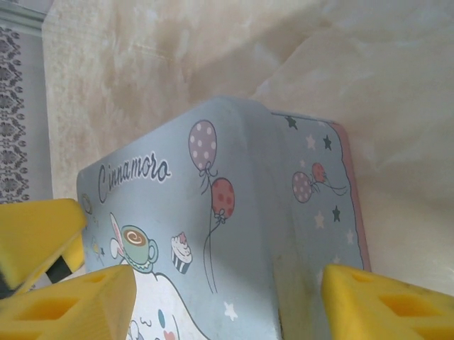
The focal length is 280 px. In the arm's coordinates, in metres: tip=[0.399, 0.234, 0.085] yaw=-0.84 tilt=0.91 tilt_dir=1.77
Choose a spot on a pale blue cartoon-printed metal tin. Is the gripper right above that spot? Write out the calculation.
Pale blue cartoon-printed metal tin: pixel (228, 207)
Where the gripper would land: (229, 278)
Offset right in the picture ≈ 0.005 m
Offset up in the picture ≈ 0.025 m
Picture right, in the arm's axes = (cos(yaw), sin(yaw)) = (cos(-0.84), sin(-0.84)) = (0.667, -0.745)
Picture up, in the arm's axes = (-sin(yaw), cos(yaw)) = (0.745, 0.667)
Move = offset right × picture right + offset up × picture up = 0.005 × (0.667, -0.745) + 0.025 × (0.745, 0.667) = (0.022, 0.013) m
New position = tip + move = (0.399, 0.234) + (0.022, 0.013) = (0.421, 0.247) m
Distance to move = √(0.022² + 0.013²) = 0.026 m
Lined up (within 0.02 m)? 0.026 ≥ 0.02, so no
